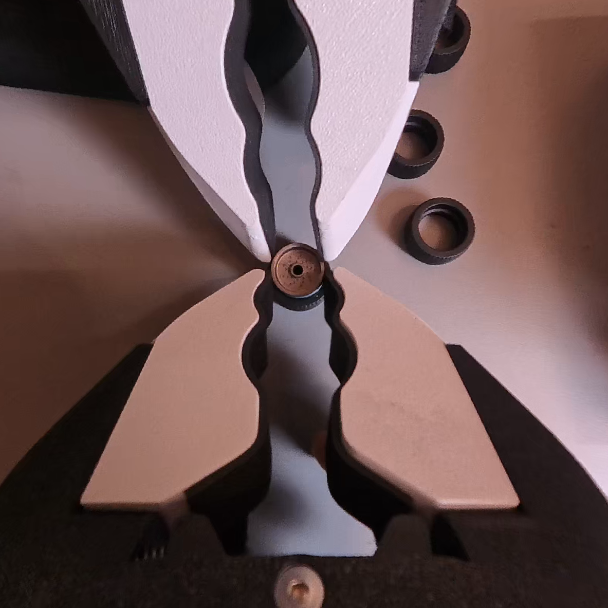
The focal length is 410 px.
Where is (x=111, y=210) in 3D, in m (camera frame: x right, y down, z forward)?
(-0.076, -0.037, 0.163)

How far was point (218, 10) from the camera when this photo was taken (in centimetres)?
9.3

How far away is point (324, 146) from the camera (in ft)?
0.350

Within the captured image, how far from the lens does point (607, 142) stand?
16.2 cm

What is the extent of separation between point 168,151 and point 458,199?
4.58 inches

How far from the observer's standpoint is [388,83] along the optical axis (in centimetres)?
9.7

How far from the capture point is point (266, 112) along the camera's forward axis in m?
0.167

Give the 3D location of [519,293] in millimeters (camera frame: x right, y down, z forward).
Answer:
(80, -4, 155)

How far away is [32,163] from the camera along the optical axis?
0.166 metres

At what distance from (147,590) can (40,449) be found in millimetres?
35

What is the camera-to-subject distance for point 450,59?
160mm

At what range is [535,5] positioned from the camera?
17.0cm

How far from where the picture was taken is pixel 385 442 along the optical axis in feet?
0.239

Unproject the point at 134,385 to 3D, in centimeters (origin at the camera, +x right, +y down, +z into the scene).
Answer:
(-3.4, 1.6, 8.4)
